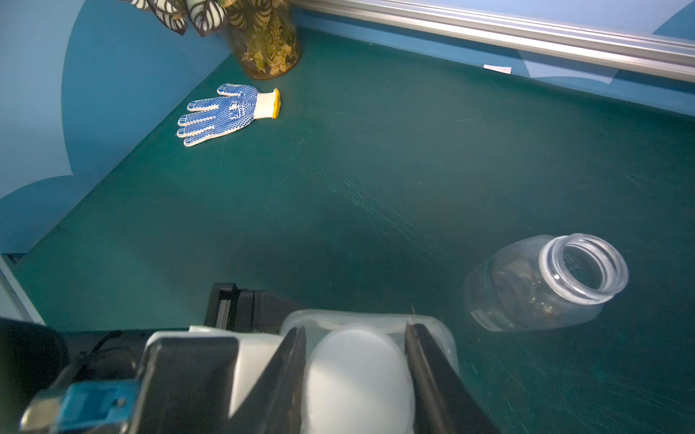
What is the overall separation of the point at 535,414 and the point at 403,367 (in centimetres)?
28.5

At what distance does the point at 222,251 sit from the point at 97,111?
378mm

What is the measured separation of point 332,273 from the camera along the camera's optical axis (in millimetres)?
336

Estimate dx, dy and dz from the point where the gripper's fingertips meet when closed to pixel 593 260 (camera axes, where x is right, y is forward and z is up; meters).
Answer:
(0.160, 0.063, 0.015)

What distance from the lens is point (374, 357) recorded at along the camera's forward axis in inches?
2.90

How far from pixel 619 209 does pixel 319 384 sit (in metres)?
0.441

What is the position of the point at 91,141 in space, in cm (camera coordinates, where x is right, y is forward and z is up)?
(-50.0, 47.2, 11.2)

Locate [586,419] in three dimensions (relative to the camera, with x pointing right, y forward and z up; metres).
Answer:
(0.232, 0.237, -0.196)

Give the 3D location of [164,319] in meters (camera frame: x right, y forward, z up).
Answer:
(-0.258, 0.342, -0.152)

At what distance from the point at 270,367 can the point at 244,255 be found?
326 millimetres

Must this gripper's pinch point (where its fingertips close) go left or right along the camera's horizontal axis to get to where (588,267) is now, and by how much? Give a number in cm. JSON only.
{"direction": "right", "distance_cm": 15.7}

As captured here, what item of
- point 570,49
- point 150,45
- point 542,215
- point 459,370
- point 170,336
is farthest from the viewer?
point 150,45

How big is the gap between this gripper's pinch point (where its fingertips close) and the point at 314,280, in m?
0.250

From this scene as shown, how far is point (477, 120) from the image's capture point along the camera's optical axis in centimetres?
41.2

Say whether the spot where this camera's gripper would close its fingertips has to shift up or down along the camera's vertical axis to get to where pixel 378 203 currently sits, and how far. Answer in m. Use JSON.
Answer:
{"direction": "up", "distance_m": 0.051}

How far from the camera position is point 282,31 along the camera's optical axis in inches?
19.73

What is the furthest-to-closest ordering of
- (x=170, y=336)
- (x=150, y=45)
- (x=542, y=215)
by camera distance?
(x=150, y=45)
(x=542, y=215)
(x=170, y=336)

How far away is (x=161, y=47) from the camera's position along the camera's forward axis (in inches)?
20.01

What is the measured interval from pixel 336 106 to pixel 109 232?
18.05 inches

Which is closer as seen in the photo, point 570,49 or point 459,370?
point 459,370

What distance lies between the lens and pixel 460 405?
6.0 cm

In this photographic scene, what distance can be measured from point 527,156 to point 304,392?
430 millimetres

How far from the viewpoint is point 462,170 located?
1.233 feet

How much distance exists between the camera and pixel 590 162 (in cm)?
35.0

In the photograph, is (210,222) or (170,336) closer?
(170,336)

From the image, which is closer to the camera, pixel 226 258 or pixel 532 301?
pixel 532 301

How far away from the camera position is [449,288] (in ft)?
1.005
